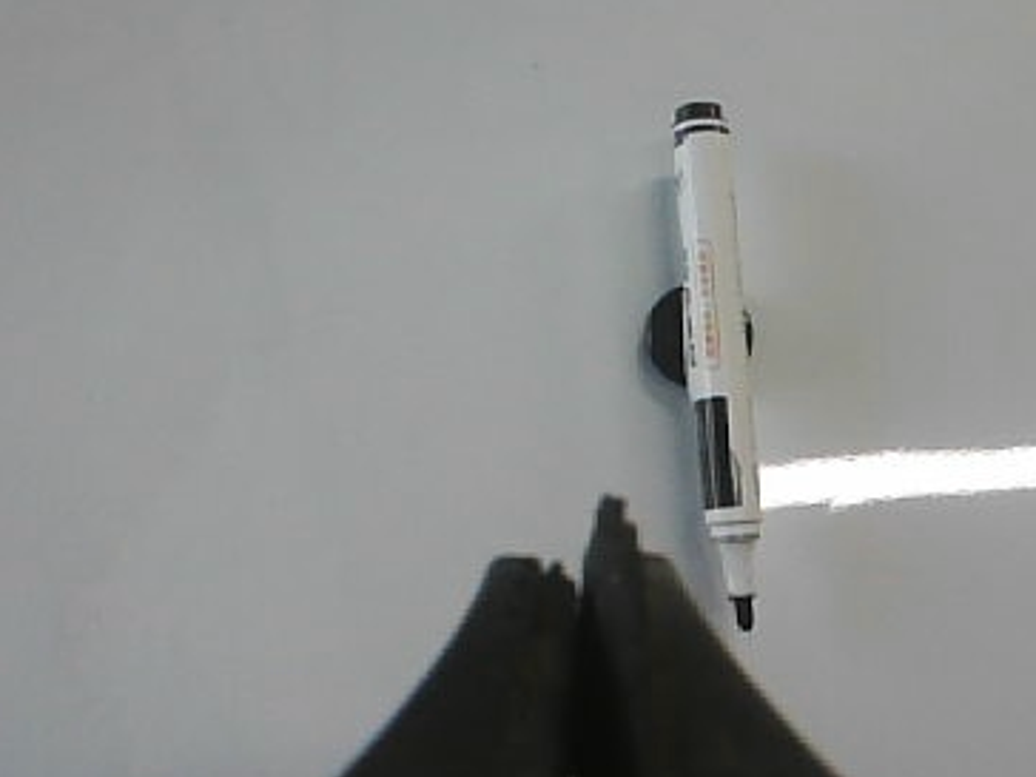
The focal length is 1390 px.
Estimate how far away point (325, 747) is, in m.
0.362
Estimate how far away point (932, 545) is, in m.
0.370
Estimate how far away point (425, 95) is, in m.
0.398
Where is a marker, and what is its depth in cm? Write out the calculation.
Location: (701, 132)
Endpoints: (695, 103), (738, 622)
Apparent span = √((738 − 695)² + (622 − 103)²) = 521 px
Real span ≈ 13.5 cm
Distance from the camera = focal length × real span / apparent span = 1390 × 13.5 / 521 = 36.0 cm
